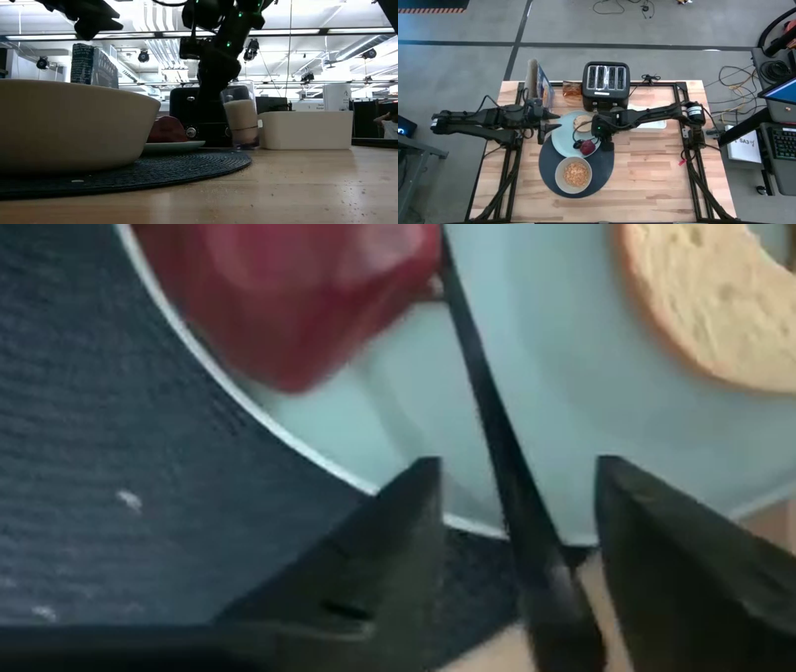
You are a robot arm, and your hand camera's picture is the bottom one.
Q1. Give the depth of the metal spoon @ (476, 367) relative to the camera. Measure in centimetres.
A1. 17.3

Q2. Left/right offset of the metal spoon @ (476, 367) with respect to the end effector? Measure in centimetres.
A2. left 1.0

